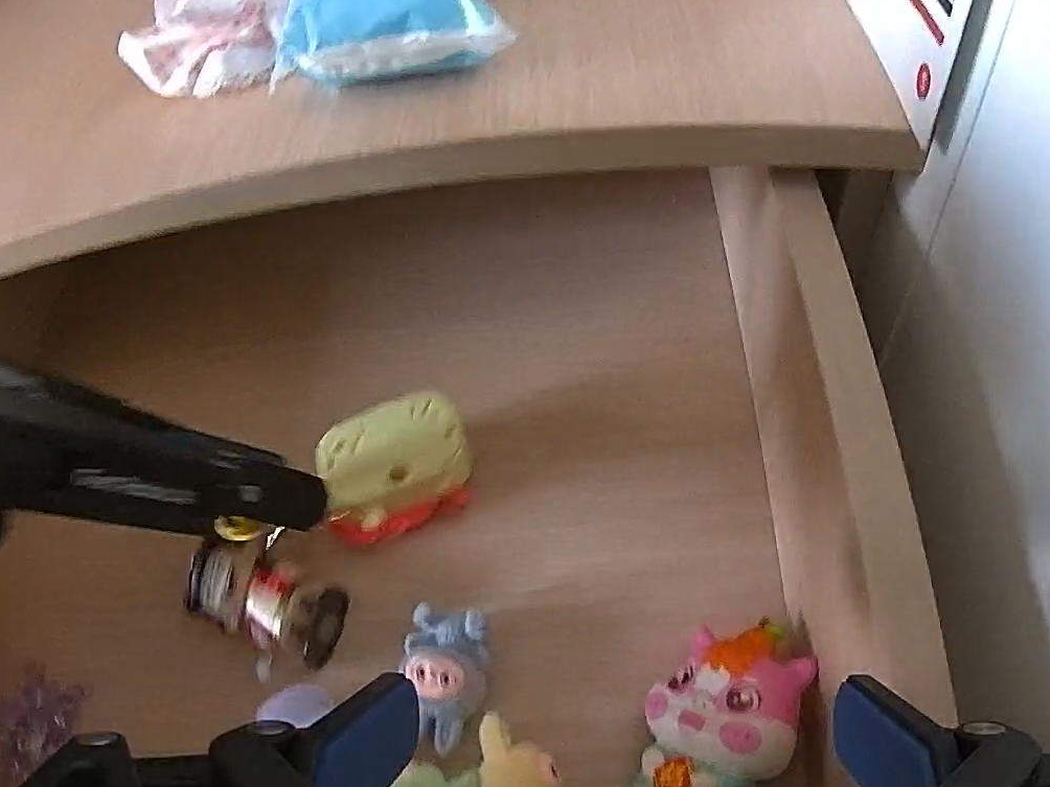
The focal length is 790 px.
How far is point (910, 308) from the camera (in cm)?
28.3
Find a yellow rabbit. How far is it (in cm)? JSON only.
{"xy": [524, 785], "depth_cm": 25.0}
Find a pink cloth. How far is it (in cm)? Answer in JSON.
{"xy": [204, 32], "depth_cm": 23.7}
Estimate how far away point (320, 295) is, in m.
0.36
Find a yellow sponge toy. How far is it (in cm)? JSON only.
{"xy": [396, 460], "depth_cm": 27.3}
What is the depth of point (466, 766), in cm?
26.2
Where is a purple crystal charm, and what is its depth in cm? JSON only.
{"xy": [37, 706], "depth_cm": 25.8}
